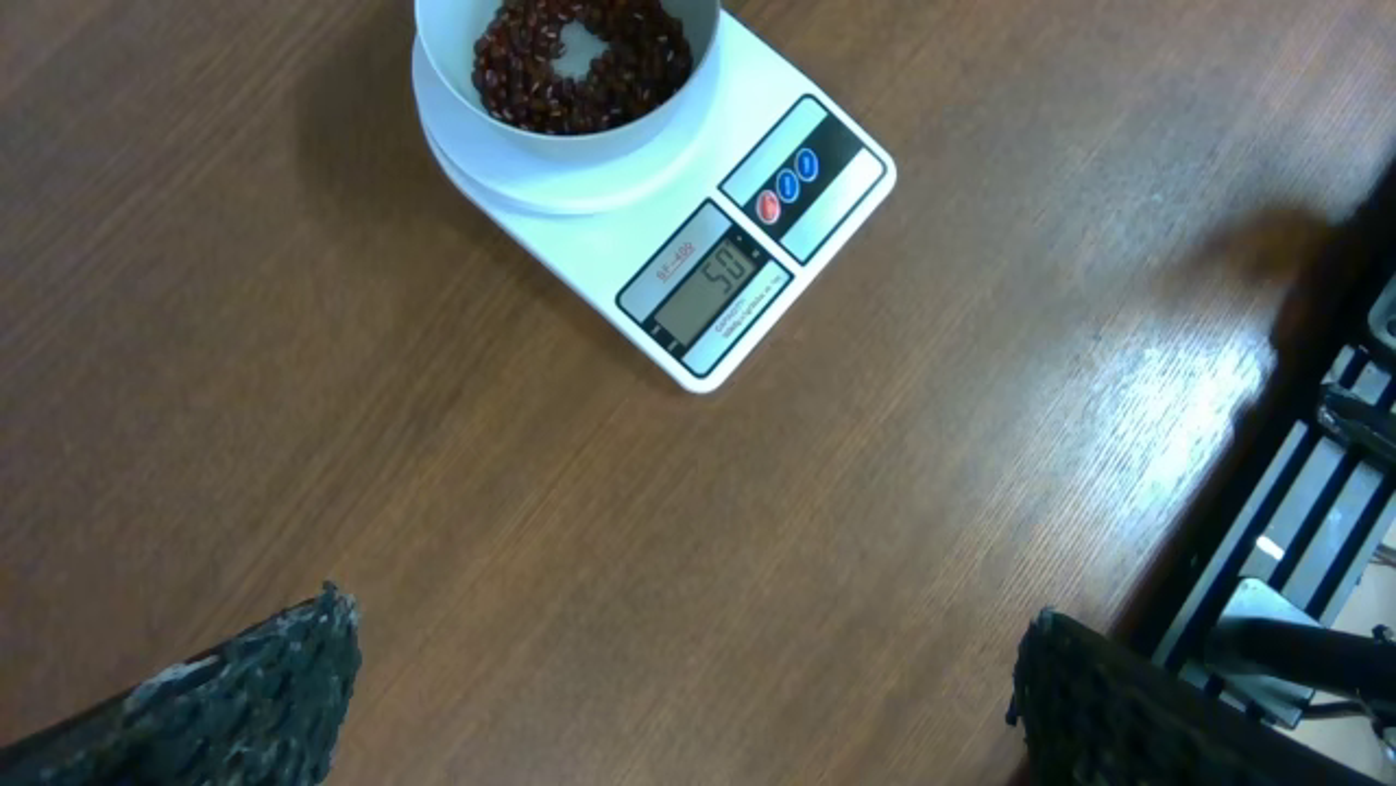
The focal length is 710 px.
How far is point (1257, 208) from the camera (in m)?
0.37
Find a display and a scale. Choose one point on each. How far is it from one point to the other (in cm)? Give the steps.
Display: pixel (720, 276), depth ≈ 33.1 cm
Scale: pixel (690, 230), depth ≈ 33.1 cm
Gap in the image plane ≈ 2.6 cm
Depth gap = 33.1 − 33.1 = 0.0 cm
Total distance = √(gap in the image plane² + depth gap²) = √(2.6² + 0.0²) = 2.6 cm
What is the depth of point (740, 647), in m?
0.32
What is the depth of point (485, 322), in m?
0.34
